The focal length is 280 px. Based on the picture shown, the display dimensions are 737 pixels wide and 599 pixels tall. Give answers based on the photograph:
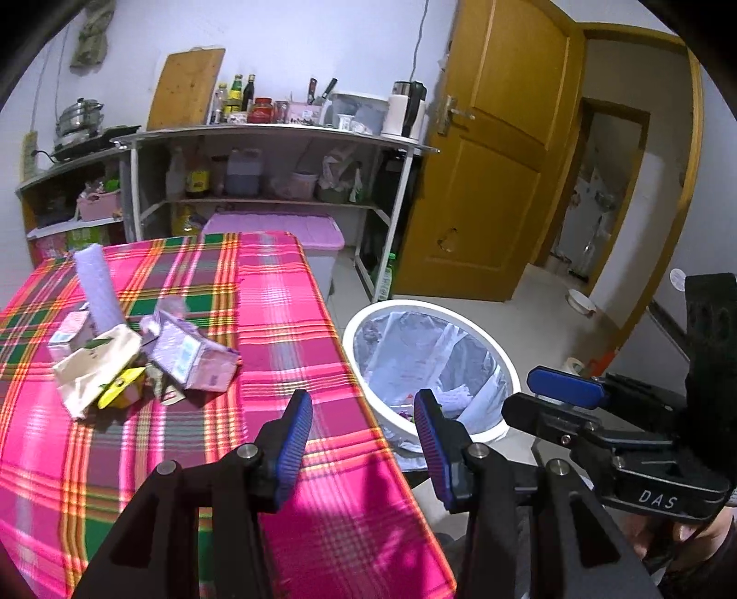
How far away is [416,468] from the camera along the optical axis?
26.3 centimetres

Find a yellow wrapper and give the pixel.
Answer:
(120, 392)

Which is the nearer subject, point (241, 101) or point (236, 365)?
point (236, 365)

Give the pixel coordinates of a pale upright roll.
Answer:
[97,286]

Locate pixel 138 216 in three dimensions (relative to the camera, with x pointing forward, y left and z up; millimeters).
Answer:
(739, 837, 389)

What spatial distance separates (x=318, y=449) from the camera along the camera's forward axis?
19.0 centimetres

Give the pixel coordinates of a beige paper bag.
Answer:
[97,369]

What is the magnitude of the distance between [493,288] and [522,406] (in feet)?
5.122

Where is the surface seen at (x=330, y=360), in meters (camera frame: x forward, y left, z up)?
(0.267, 0.034, -0.036)

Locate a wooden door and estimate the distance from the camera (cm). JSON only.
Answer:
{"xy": [498, 138], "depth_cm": 97.0}

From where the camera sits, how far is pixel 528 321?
4.905 feet

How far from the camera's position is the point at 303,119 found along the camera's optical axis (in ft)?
3.186

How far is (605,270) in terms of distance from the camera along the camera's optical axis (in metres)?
1.732

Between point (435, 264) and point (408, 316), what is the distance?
3.186 ft

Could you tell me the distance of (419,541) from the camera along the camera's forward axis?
144 mm

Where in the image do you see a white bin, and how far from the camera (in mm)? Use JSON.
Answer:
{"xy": [369, 318], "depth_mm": 386}

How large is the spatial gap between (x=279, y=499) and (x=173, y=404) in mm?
180

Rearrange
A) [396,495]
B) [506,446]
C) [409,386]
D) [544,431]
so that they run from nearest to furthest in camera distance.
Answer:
[544,431]
[396,495]
[409,386]
[506,446]

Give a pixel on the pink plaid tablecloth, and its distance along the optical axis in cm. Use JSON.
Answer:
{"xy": [286, 323], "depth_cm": 29.7}

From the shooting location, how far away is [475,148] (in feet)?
3.255

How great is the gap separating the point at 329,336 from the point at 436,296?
1.231 meters

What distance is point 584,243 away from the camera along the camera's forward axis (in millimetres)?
2583

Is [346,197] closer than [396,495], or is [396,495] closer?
[396,495]
